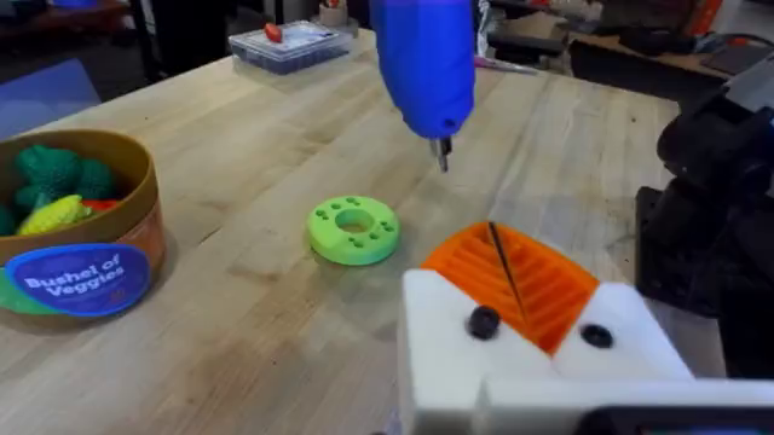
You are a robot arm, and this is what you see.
**Question:** Does the width of the green disc at [353, 225] exceed 100 millimeters? Write 1 for yes and 0 for no.
**Answer:** 0

